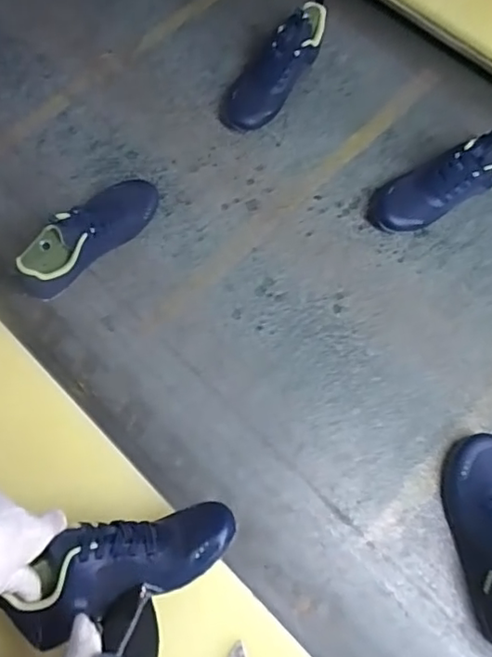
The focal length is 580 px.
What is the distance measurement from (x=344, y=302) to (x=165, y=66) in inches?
17.94

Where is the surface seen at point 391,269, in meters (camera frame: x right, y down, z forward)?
(0.188, -0.081, 0.806)

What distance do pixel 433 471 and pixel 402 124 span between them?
0.50 meters

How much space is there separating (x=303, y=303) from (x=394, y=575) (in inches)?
12.84

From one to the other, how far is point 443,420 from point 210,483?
29.1cm

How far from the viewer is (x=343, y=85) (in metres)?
0.90

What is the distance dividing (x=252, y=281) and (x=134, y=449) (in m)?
0.27

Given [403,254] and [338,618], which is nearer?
[338,618]

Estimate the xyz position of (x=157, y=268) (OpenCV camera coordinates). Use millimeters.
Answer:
(-120, -81, 752)

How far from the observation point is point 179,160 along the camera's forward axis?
81.0 centimetres

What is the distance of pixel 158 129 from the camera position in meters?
0.83

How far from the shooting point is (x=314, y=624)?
2.092 feet

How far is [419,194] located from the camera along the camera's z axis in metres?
0.81

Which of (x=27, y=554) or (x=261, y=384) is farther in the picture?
(x=261, y=384)

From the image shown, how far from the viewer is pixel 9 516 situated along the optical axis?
1.508 ft

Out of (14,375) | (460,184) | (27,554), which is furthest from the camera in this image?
(460,184)

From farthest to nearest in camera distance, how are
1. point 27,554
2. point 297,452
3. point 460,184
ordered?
point 460,184 > point 297,452 > point 27,554

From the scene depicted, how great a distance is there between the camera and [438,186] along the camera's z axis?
31.82 inches

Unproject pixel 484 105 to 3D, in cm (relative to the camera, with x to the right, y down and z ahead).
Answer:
(35.7, -34.4, 93.3)

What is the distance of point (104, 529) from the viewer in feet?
1.71

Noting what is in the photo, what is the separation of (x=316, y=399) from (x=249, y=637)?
0.27 metres

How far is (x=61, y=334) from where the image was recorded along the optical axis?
695 mm
